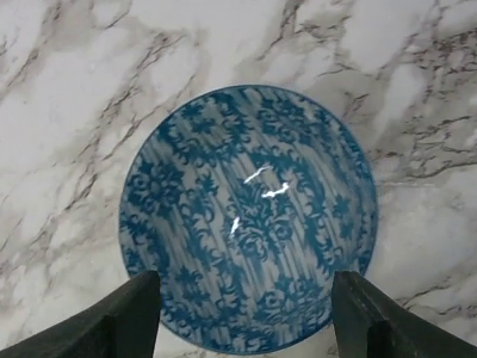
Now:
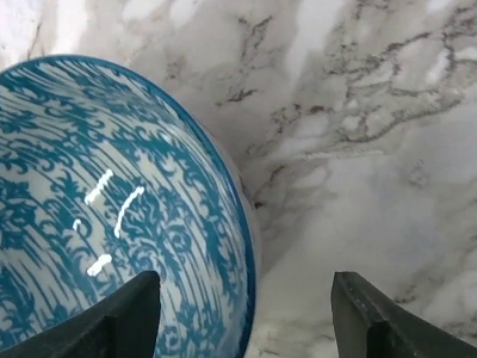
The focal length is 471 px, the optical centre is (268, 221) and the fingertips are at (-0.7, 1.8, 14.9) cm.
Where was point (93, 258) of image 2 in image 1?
[211, 238]
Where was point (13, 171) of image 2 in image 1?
[181, 161]
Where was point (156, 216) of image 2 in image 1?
[267, 212]
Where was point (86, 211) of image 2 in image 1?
[213, 203]
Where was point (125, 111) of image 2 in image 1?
[272, 132]
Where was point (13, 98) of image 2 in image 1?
[213, 108]
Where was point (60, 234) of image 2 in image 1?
[191, 216]
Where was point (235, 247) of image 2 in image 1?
[332, 234]
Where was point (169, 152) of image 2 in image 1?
[291, 166]
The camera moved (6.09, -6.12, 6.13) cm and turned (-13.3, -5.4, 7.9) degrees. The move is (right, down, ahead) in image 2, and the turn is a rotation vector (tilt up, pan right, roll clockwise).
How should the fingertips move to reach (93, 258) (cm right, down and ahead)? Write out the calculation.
In image 1: (211, 238)
Lens distortion: small
Without the rotation = (211, 238) rotated by (13.3, 5.4, -7.9) degrees = (250, 133)
Disparity in x = 250 - 93 = 157 px
Pixels from centre = 250 - 268 = -18 px
Depth = (focal length * move right - pixels from centre * move ahead) / disparity = (471 * 6.09 - (-18) * 6.13) / 157 = (2868.39 - (-110.34)) / 157 = 2978.73 / 157 = 19.0 cm
Right of the camera = (x - centre x) * depth / focal length = (93 - 268) * 19.0 / 471 = -7.1 cm
Down from the camera = (y - centre y) * depth / focal length = (258 - 221) * 19.0 / 471 = 1.5 cm
Offset = (right, down, depth) - fingertips = (-7.1, 1.5, 19.0) - (-0.7, 1.8, 14.9) = (-6.4, -0.3, 4.1) cm
Between the fingers? no
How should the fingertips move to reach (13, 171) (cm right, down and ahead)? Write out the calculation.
In image 1: (181, 161)
Lens distortion: small
Without the rotation = (181, 161) rotated by (13.3, 5.4, -7.9) degrees = (207, 57)
Disparity in x = 207 - 13 = 194 px
Pixels from centre = 207 - 268 = -61 px
Depth = (focal length * move right - pixels from centre * move ahead) / disparity = (471 * 6.09 - (-61) * 6.13) / 194 = (2868.39 - (-373.93)) / 194 = 3242.32 / 194 = 16.7 cm
Right of the camera = (x - centre x) * depth / focal length = (13 - 268) * 16.7 / 471 = -9.0 cm
Down from the camera = (y - centre y) * depth / focal length = (171 - 221) * 16.7 / 471 = -1.8 cm
Offset = (right, down, depth) - fingertips = (-9.0, -1.8, 16.7) - (-0.7, 1.8, 14.9) = (-8.3, -3.6, 1.8) cm
Between the fingers? no
